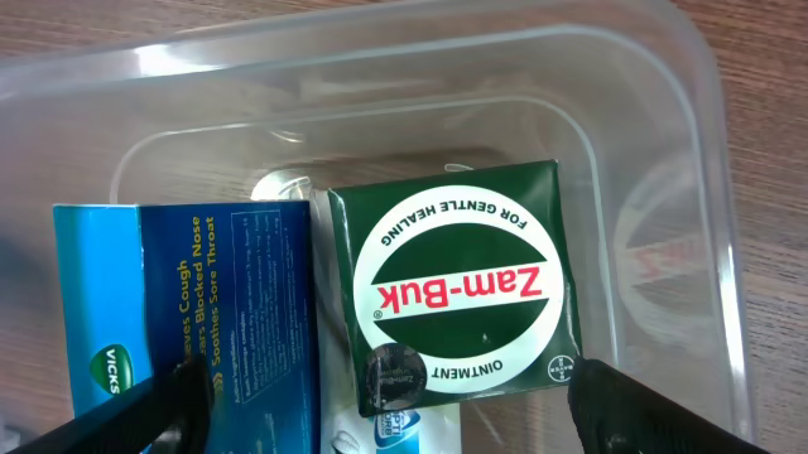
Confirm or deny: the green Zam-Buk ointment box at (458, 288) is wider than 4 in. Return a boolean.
false
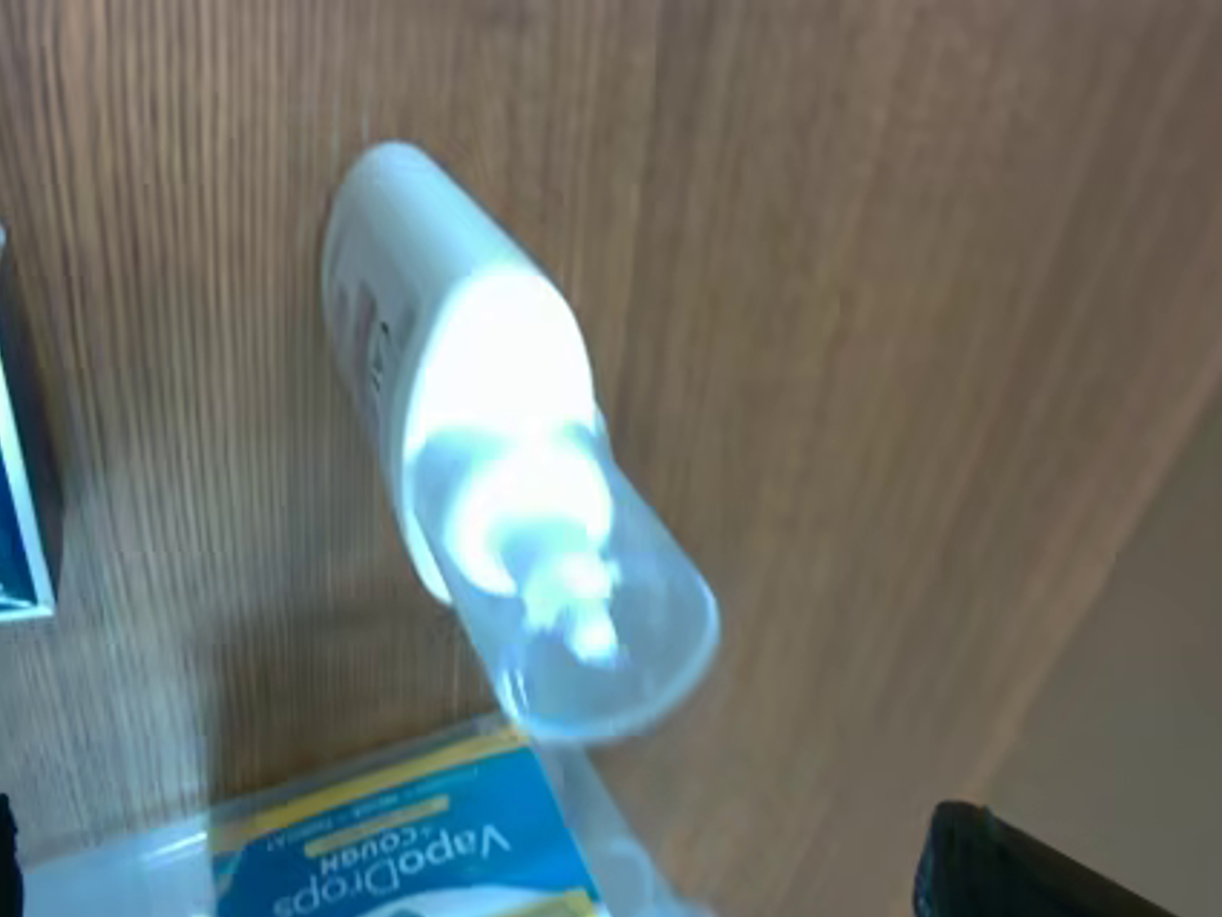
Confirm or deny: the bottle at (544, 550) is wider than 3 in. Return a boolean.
false
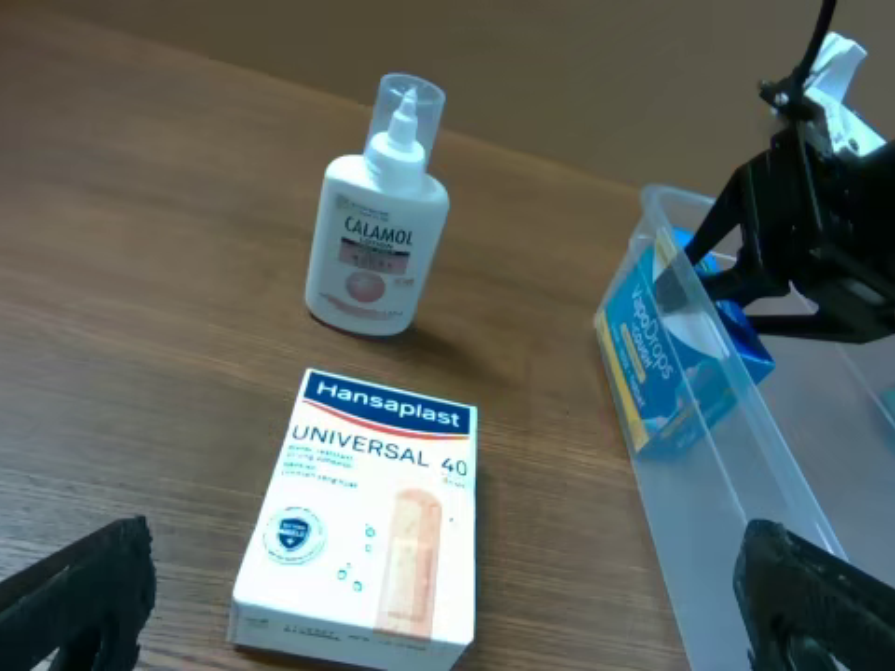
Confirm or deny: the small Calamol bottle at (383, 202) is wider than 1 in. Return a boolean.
true
